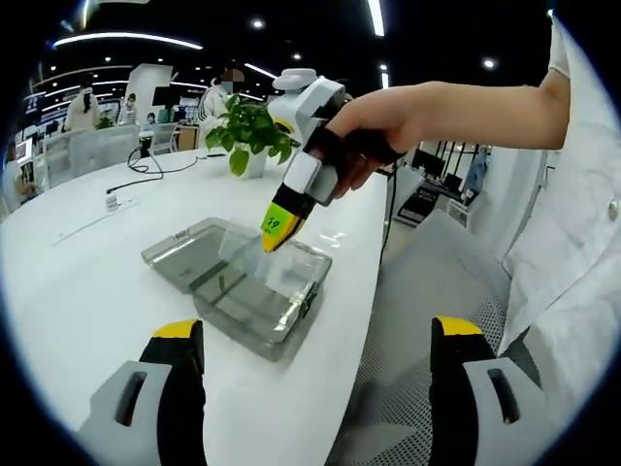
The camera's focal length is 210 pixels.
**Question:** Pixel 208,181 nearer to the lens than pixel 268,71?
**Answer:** yes

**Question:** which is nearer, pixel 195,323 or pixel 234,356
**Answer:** pixel 195,323

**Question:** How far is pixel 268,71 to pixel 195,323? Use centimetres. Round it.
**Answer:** about 588 centimetres

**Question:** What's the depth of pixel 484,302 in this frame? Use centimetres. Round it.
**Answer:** about 15 centimetres

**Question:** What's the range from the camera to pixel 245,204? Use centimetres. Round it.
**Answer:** about 51 centimetres

